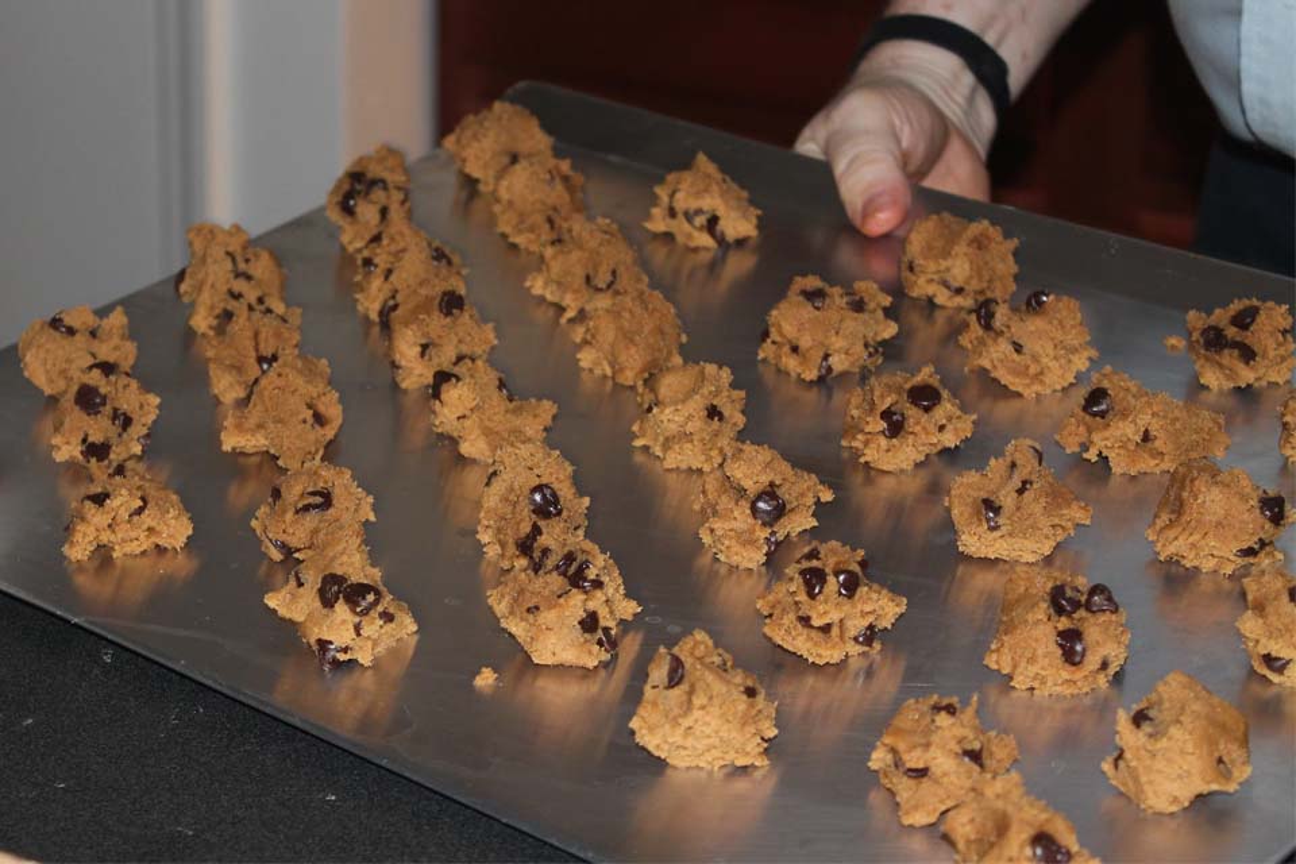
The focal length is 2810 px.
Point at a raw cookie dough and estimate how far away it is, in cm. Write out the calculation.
Pixel: (1140, 427)
Endpoints: (1067, 416), (1227, 440)
Size in the image = sqrt((1227 - 1067)^2 + (440 - 416)^2) = 162 px
Physical size ≈ 4.4 cm
Distance from the camera = focal length * physical size / size in the image = 2810 * 4.4 / 162 = 76.3 cm
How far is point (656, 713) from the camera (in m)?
0.65
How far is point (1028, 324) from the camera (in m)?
0.79
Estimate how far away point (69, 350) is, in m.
0.78
